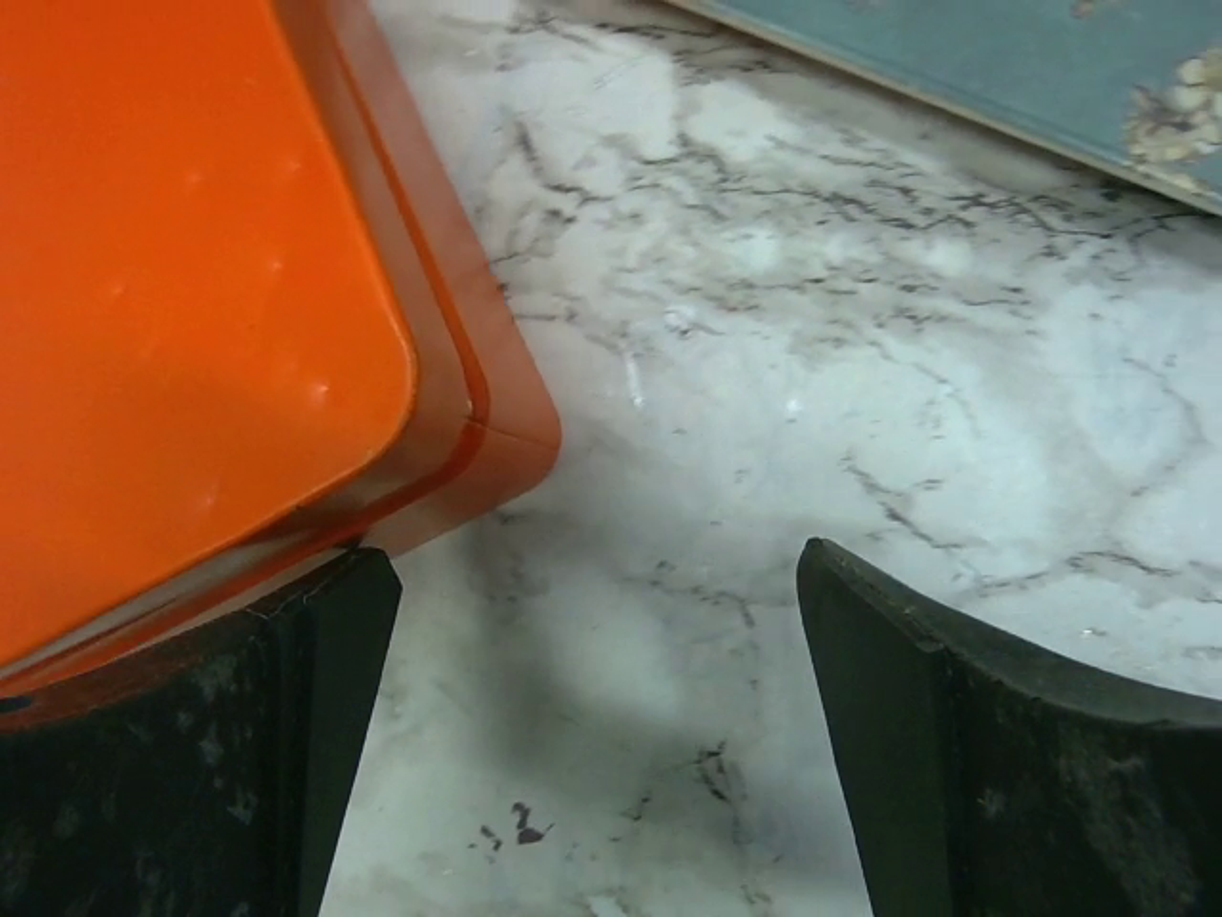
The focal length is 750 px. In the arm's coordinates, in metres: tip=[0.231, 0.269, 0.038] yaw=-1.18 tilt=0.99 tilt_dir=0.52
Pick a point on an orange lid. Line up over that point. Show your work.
Orange lid: at (205, 367)
Spot straight below the gripper: (611, 559)
Error right in the picture ≈ -0.040 m
Error up in the picture ≈ 0.029 m
Picture right, in the arm's axes = (cos(yaw), sin(yaw)) = (cos(-1.18), sin(-1.18)) = (0.381, -0.925)
Picture up, in the arm's axes = (-sin(yaw), cos(yaw)) = (0.925, 0.381)
Move = error right × picture right + error up × picture up = -0.040 × (0.381, -0.925) + 0.029 × (0.925, 0.381) = (0.012, 0.048) m
Goal = tip + move = (0.231, 0.269) + (0.012, 0.048) = (0.243, 0.317) m
Distance to move = √(0.012² + 0.048²) = 0.049 m
Lined up to begin with (within 0.02 m)? 0.049 ≥ 0.02, so no
